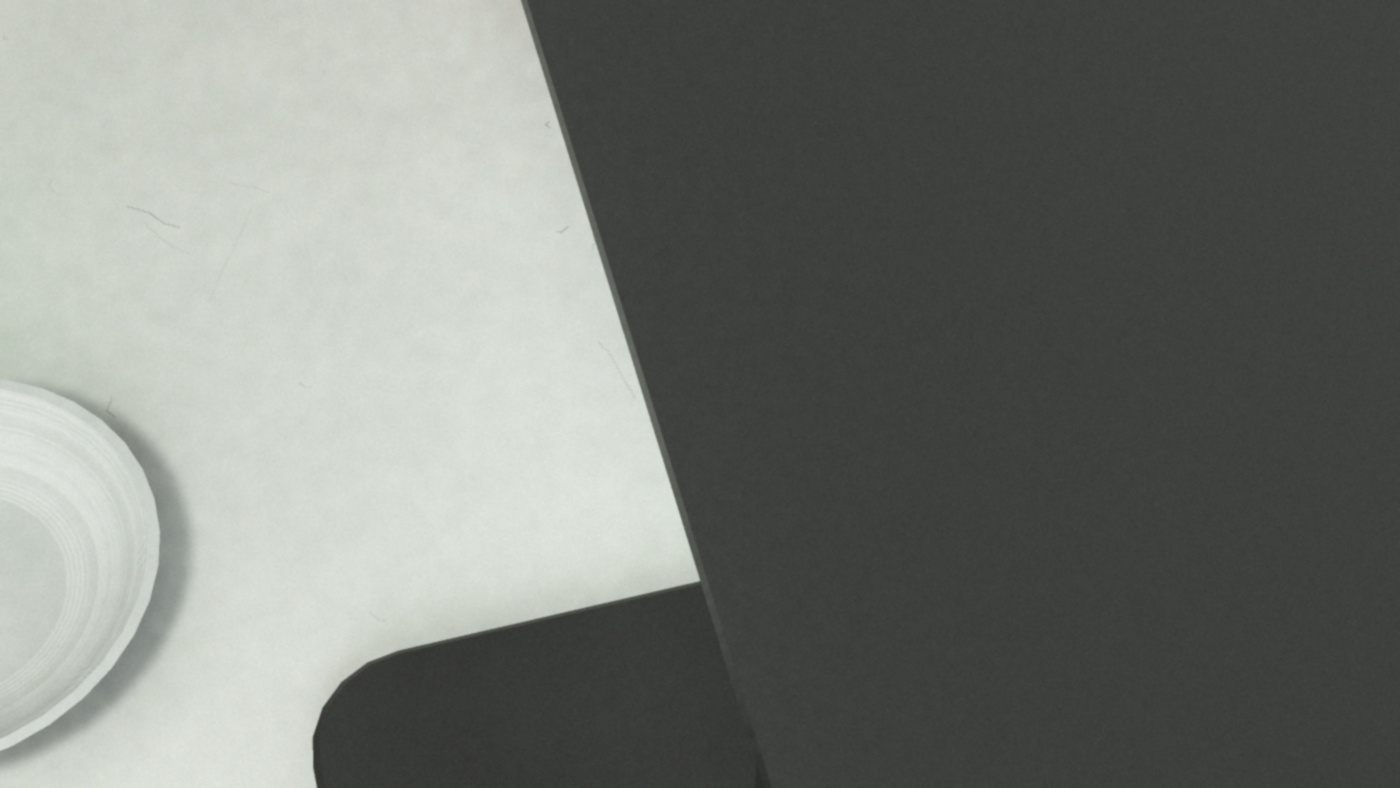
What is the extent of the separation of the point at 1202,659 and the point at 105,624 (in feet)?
1.407

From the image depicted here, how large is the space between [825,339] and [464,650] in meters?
0.300

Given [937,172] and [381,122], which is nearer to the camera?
[937,172]

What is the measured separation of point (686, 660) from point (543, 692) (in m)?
0.036

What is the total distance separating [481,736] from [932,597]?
311 mm

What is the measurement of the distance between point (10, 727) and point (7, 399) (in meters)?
0.092

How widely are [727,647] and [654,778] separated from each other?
14.2 centimetres

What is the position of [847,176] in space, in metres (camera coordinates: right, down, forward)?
(0.016, -0.023, 0.242)

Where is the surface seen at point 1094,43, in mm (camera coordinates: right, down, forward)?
(28, -25, 163)

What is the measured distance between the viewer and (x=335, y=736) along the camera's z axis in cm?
53.9

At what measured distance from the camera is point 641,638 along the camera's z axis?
555 millimetres

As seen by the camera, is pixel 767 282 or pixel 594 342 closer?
pixel 767 282

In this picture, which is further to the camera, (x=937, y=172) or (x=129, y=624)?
(x=129, y=624)

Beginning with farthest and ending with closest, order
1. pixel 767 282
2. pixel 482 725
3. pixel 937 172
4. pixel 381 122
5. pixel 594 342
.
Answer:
pixel 381 122 > pixel 594 342 > pixel 482 725 > pixel 767 282 > pixel 937 172

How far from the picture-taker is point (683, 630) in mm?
556

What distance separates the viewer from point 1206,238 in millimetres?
150

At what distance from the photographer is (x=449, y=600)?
57.1 cm

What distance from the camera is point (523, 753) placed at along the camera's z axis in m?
0.537

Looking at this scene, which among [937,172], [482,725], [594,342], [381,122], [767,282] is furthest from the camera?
[381,122]

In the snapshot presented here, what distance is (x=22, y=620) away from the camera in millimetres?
561

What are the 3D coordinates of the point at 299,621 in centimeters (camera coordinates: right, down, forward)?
(-10.1, 5.7, 56.7)

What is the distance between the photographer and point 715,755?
21.17 inches

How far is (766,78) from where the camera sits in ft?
0.886
